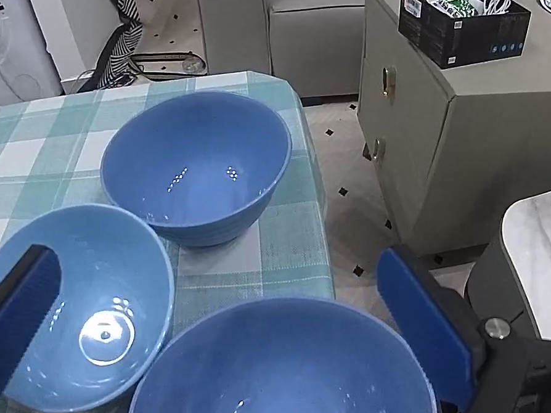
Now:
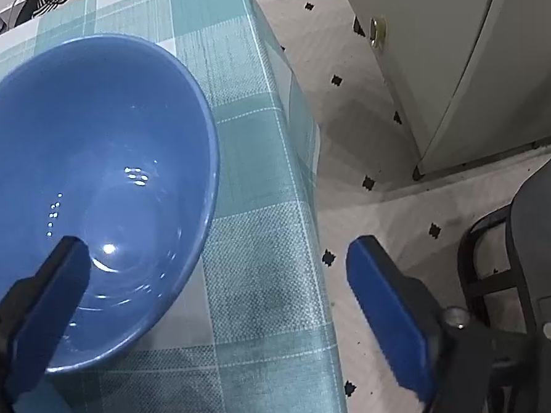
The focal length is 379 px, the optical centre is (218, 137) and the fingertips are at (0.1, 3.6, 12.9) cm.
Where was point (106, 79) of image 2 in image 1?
[216, 120]
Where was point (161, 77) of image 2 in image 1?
[260, 116]
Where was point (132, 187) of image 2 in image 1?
[224, 177]
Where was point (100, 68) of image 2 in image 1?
[214, 111]
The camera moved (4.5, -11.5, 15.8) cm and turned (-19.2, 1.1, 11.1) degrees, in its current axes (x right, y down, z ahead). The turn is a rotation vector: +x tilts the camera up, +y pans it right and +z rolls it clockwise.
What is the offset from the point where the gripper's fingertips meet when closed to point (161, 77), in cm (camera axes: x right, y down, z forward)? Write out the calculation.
Match in image 1: (260, 116)
Lens distortion: small
Without the rotation = (260, 116) rotated by (19.2, -1.1, -11.1) degrees = (238, -26)
Parallax in y = -26 - 77 = -103 px
Pixels from centre = -26 - 137 = -163 px
Depth = (focal length · move down - pixels from centre · move ahead) / parallax = (379 · (-11.5) - (-163) · 15.8) / (-103) = (-4358.5 - (-2575.4)) / (-103) = -1783.1 / (-103) = 17.3 cm
Right of the camera = (x - centre x) · depth / focal length = (161 - 218) · 17.3 / 379 = -2.6 cm
Down from the camera = (y - centre y) · depth / focal length = (77 - 137) · 17.3 / 379 = -2.7 cm
From the fingertips = (right, down, depth) - fingertips = (-2.6, -2.7, 17.3) - (0.1, 3.6, 12.9) = (-2.7, -6.3, 4.4) cm
Between the fingers? no
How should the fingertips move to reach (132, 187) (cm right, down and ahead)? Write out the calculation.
Match in image 1: (224, 177)
Lens distortion: small
Without the rotation = (224, 177) rotated by (19.2, -1.1, -11.1) degrees = (212, 48)
Parallax in y = 48 - 187 = -139 px
Pixels from centre = 48 - 137 = -89 px
Depth = (focal length · move down - pixels from centre · move ahead) / parallax = (379 · (-11.5) - (-89) · 15.8) / (-139) = (-4358.5 - (-1406.2)) / (-139) = -2952.3 / (-139) = 21.2 cm
Right of the camera = (x - centre x) · depth / focal length = (132 - 218) · 21.2 / 379 = -4.8 cm
Down from the camera = (y - centre y) · depth / focal length = (187 - 137) · 21.2 / 379 = 2.8 cm
From the fingertips = (right, down, depth) - fingertips = (-4.8, 2.8, 21.2) - (0.1, 3.6, 12.9) = (-4.9, -0.8, 8.3) cm
Between the fingers? no
